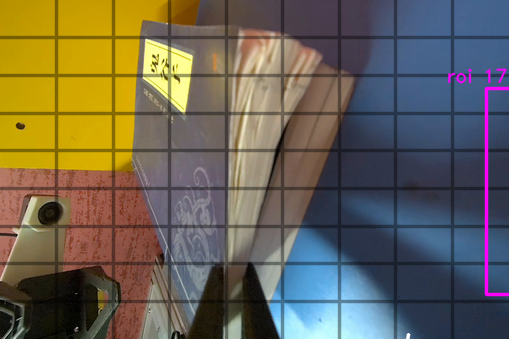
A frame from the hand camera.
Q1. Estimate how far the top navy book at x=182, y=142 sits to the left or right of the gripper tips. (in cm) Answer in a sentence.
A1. To be in line with the top navy book at x=182, y=142, the fingertips should slide 2.2 centimeters to the left.

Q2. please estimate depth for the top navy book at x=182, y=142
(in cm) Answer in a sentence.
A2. The estimated depth of the top navy book at x=182, y=142 from the camera is 12.6 centimeters.

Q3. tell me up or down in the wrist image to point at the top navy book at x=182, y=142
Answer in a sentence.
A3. Aiming the end effector at the top navy book at x=182, y=142 requires, in the camera image, a move up.

